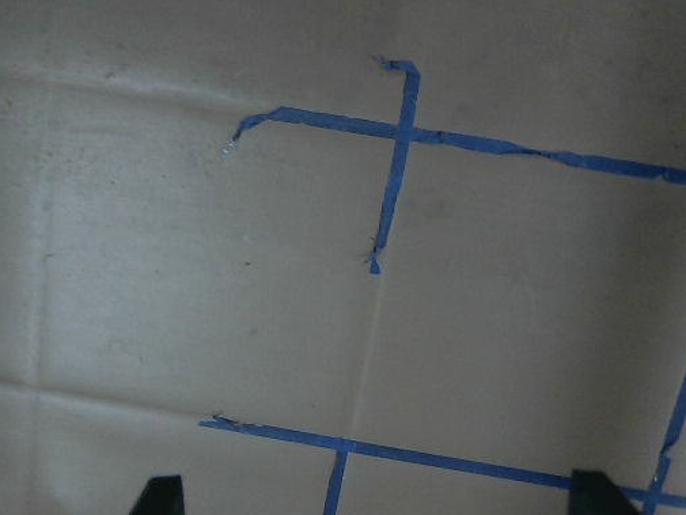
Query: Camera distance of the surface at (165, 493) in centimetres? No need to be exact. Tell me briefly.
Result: It's about 13 centimeters away.
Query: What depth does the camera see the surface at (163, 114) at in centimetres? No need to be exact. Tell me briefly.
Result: Maybe 44 centimeters.
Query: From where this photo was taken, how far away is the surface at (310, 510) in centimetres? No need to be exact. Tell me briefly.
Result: About 50 centimeters.
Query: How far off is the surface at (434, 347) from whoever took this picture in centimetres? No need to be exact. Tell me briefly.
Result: That's 47 centimeters.
